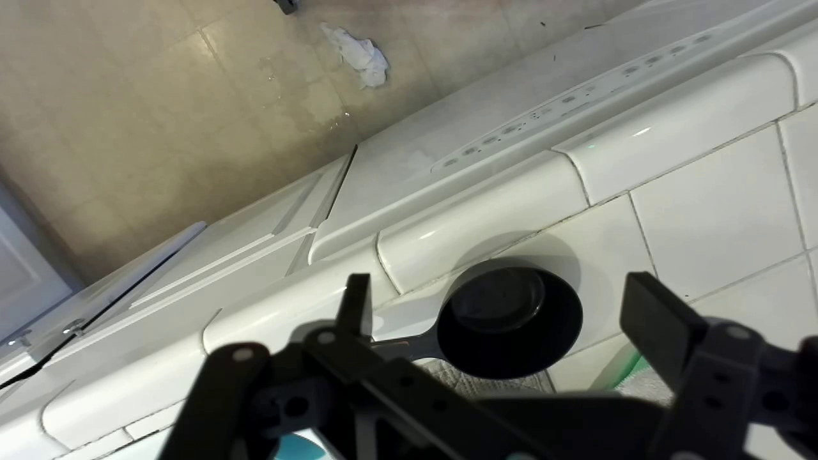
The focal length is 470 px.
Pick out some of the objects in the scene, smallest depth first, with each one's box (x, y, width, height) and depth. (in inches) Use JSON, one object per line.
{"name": "black pan", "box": [371, 259, 212, 120], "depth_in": 15.2}
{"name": "white cabinet", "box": [134, 158, 214, 149], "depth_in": 30.2}
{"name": "white crumpled paper towel", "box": [320, 22, 69, 66], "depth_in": 47.2}

